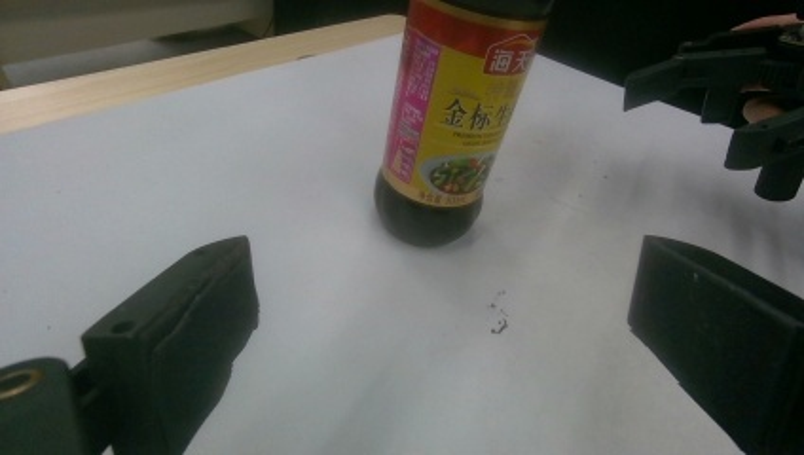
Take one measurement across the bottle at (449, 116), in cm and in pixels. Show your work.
True span ≈ 5.6 cm
Endpoints: (392, 105), (506, 127)
Span in the image = sqrt((506 - 392)^2 + (127 - 105)^2) = 116 px
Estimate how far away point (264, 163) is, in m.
0.281
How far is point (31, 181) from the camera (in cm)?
23.3
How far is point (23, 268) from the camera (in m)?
0.193
